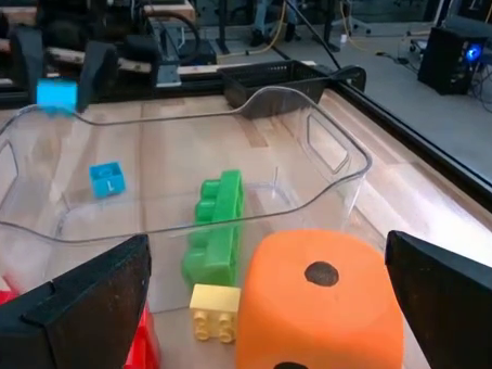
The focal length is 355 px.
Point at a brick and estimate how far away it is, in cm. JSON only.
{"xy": [56, 96], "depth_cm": 31.4}
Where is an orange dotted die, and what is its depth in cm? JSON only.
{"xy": [315, 298], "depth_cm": 17.2}
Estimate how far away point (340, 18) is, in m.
4.51
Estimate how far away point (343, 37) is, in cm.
434.9
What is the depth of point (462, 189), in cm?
39.3
